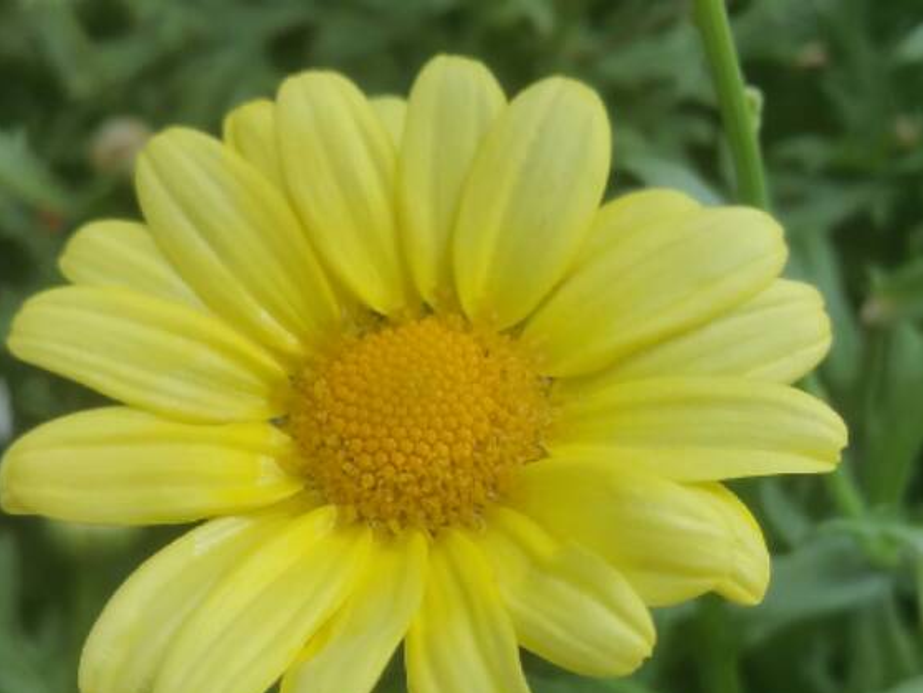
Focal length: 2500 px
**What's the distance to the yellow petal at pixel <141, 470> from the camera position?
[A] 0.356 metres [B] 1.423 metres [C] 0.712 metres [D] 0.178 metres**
[D] 0.178 metres

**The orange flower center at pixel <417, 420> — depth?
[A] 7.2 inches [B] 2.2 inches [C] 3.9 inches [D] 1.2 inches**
[A] 7.2 inches

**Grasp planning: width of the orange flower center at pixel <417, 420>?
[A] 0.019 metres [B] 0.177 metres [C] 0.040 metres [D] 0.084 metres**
[A] 0.019 metres

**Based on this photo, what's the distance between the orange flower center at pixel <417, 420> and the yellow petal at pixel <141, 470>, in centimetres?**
2.0 centimetres

